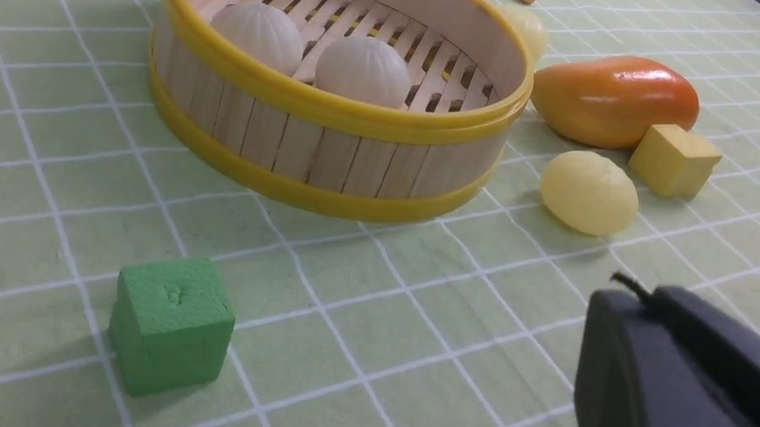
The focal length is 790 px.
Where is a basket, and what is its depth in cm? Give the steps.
Position in the image: (352, 159)
Endpoints: (161, 12), (505, 136)
Apparent span = √((505 - 161)² + (136 - 12)²) = 366 px
Real span ≈ 19.2 cm
Depth = focal length × real span / apparent span = 790 × 19.2 / 366 = 41.4 cm
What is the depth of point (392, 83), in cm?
41.1
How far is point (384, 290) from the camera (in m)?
0.368
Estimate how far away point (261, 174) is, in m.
0.392
